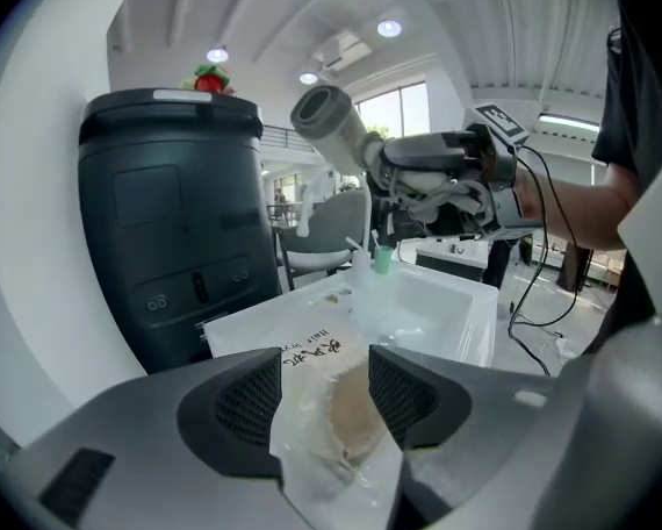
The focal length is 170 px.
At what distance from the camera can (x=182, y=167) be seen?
0.30 m

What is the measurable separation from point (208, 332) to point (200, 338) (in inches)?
6.34

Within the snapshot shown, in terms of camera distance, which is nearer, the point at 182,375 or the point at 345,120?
the point at 182,375

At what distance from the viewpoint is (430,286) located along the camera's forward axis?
0.58 meters

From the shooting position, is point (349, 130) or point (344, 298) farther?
point (344, 298)

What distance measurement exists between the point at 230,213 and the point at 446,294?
0.71 m

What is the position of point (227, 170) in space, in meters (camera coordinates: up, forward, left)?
(0.248, 0.386, 0.273)

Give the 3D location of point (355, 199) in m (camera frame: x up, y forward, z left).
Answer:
(0.282, 0.722, -0.108)

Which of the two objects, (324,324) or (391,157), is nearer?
(391,157)

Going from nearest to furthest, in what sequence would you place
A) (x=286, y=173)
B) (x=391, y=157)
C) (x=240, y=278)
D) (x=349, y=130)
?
(x=391, y=157) < (x=349, y=130) < (x=240, y=278) < (x=286, y=173)

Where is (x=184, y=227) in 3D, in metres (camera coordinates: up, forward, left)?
(0.087, 0.338, 0.348)

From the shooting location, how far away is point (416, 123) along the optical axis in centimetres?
372.7

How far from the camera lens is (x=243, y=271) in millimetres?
488

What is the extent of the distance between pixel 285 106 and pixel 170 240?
23.536 ft

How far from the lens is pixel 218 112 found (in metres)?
0.29

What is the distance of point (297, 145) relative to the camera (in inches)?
230.38

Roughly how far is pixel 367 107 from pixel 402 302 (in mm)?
6783

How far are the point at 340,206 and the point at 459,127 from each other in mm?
4634

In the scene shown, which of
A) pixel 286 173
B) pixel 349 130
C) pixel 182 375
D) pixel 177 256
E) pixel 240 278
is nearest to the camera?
pixel 182 375

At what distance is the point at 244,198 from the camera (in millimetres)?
446

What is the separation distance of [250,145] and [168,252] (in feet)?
1.21

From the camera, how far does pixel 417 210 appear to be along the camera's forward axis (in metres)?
0.18

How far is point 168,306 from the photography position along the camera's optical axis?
0.34 meters
